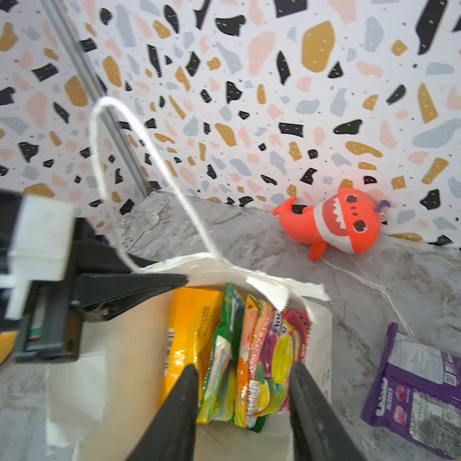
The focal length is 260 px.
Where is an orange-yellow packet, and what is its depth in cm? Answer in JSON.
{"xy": [197, 303], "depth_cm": 30.1}
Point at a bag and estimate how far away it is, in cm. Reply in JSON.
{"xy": [108, 386], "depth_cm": 23.5}
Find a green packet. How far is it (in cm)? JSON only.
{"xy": [218, 400], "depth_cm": 26.8}
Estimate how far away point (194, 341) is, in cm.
28.5
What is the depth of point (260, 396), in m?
0.291
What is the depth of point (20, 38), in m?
0.550
